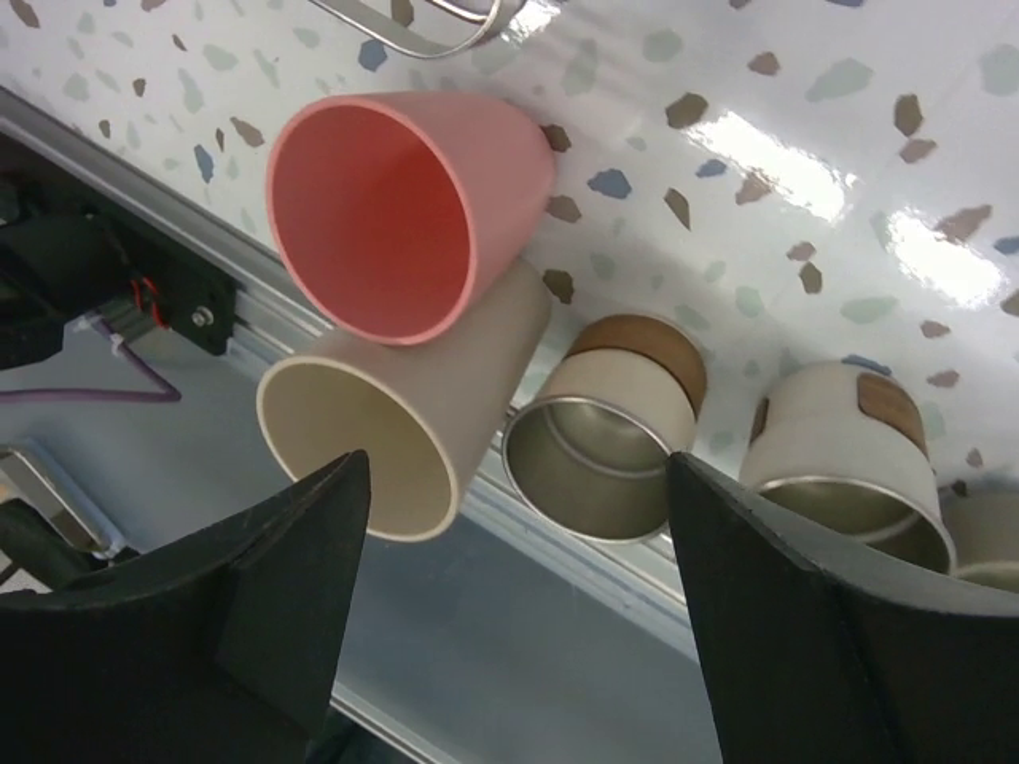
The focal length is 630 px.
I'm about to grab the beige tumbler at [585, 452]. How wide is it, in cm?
6.2 centimetres
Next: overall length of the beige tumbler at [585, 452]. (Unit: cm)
10.2 centimetres
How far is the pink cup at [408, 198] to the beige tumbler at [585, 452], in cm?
14.4 centimetres
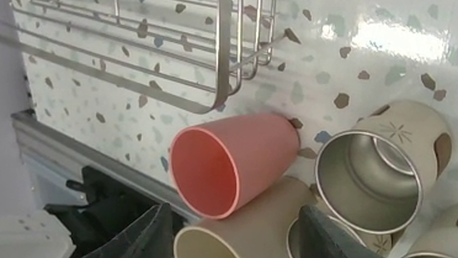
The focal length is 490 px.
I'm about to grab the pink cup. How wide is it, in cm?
7.0 centimetres
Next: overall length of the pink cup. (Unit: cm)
11.6 centimetres
